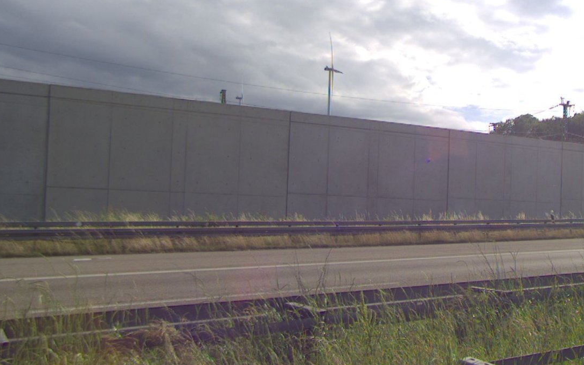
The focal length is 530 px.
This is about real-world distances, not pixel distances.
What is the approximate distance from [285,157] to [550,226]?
534 inches

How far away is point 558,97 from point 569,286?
67.7m

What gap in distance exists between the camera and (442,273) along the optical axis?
36.2 feet

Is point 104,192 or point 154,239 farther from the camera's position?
point 104,192

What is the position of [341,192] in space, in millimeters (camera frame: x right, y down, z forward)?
(2589, 482, 27436)

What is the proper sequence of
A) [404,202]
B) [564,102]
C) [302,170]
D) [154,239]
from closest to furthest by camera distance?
[154,239], [302,170], [404,202], [564,102]

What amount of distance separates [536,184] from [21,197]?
2848cm

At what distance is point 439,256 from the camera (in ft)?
46.4

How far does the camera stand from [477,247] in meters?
17.2

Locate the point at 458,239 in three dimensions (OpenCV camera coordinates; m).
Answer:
(6.99, 2.30, 21.50)

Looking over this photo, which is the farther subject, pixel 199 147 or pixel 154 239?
pixel 199 147

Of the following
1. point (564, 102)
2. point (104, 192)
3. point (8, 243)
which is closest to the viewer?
point (8, 243)

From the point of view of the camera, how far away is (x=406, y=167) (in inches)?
1145

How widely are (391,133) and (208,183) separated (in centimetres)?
1026

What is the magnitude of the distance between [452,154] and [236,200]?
1320cm

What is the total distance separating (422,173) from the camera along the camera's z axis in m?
29.4

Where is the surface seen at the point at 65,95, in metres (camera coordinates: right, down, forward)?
(-8.75, -3.29, 22.71)

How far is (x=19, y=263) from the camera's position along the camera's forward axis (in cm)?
1322

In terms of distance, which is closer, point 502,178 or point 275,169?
point 275,169

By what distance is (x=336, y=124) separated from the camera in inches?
1078

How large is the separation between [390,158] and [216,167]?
31.2ft

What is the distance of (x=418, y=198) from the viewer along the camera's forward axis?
2933 cm

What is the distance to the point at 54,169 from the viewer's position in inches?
887
